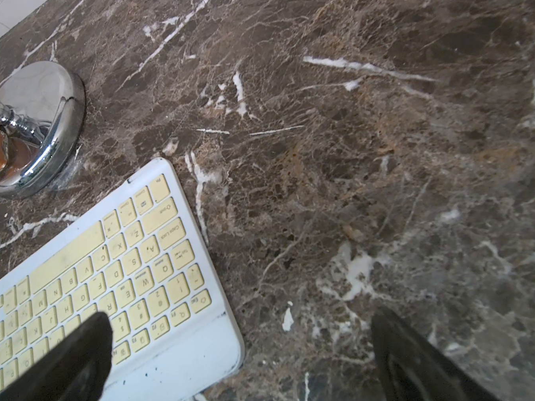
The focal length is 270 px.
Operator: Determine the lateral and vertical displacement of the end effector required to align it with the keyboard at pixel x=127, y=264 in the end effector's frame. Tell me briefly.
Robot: It's 85 mm left and 57 mm down.
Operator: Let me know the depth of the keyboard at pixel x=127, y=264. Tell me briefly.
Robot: It's roughly 197 mm from the lens.
